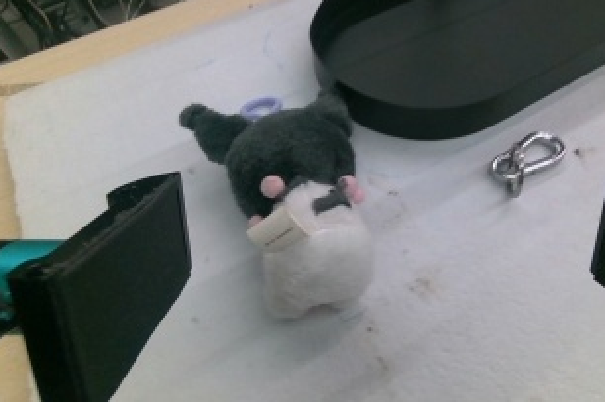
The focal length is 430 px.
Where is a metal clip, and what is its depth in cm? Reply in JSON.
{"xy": [525, 161], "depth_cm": 25.1}
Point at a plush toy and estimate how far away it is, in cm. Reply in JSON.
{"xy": [299, 204], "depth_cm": 17.7}
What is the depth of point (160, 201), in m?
0.08
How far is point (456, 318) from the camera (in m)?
0.20
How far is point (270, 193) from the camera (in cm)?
18.4
